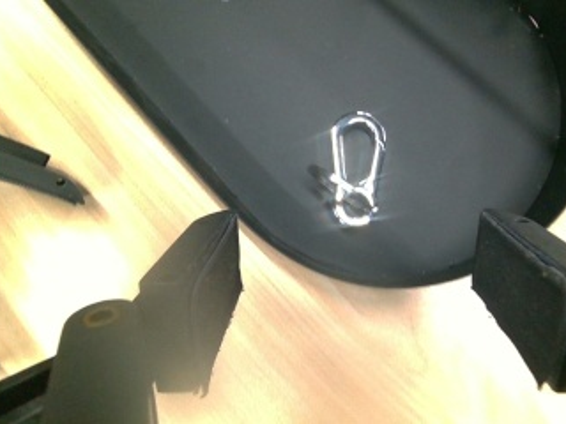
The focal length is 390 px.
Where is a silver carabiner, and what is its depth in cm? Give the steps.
Pixel: (358, 119)
Opposite edges: (354, 225), (359, 112)
Size in the image = sqrt((359 - 354)**2 + (225 - 112)**2) = 113 px
True size ~ 5.0 cm
Distance = focal length * true size / size in the image = 390 * 5.0 / 113 = 17.3 cm
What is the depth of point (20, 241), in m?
0.17
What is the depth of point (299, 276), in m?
0.16
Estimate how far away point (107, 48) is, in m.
0.18
